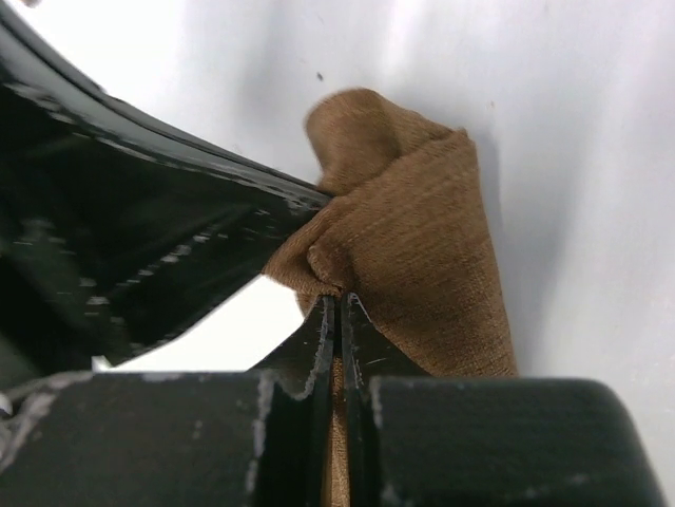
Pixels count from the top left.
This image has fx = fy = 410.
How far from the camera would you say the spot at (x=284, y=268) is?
about 5.7 inches

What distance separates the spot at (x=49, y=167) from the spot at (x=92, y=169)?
about 0.3 inches

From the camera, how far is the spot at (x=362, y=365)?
about 3.3 inches

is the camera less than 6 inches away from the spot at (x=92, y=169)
yes

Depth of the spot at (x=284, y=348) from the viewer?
about 3.8 inches

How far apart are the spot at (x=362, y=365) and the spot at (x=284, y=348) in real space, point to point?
about 0.8 inches

